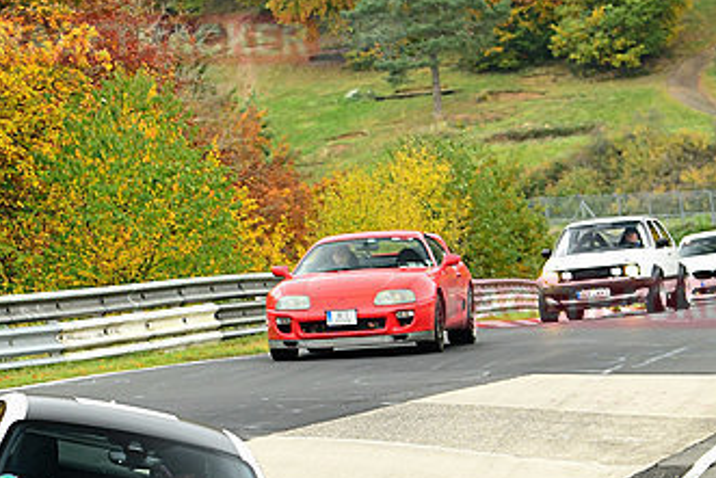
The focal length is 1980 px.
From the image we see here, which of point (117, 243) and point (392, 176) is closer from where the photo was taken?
point (117, 243)

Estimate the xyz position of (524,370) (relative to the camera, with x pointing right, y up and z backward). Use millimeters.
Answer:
(2097, -1669, -25209)

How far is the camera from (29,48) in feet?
143

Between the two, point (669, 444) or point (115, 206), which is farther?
point (115, 206)

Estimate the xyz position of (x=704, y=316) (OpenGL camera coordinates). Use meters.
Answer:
(5.75, -1.31, -33.58)

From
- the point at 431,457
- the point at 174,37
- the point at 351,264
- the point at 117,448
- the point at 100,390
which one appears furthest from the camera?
the point at 174,37

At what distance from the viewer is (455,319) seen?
29.2 m

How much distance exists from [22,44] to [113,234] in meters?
6.92

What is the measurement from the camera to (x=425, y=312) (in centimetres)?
2773

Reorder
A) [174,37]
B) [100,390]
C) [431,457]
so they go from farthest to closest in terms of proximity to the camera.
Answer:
1. [174,37]
2. [100,390]
3. [431,457]

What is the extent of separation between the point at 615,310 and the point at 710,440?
16.7 m

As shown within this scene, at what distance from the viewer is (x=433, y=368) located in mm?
25935

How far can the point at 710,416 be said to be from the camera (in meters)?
20.9

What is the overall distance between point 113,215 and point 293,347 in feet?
44.1

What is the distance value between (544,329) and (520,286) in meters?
25.7

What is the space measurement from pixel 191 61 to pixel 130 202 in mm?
39005

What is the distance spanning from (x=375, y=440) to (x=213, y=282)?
14.8m

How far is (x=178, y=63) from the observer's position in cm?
7410

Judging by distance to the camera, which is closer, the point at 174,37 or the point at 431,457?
the point at 431,457

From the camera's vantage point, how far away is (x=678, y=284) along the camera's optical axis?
35.6 metres

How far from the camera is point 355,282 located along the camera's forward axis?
90.9 feet

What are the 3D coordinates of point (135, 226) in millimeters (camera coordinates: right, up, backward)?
(-4557, 274, -40479)

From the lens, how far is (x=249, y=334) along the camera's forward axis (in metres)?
34.8
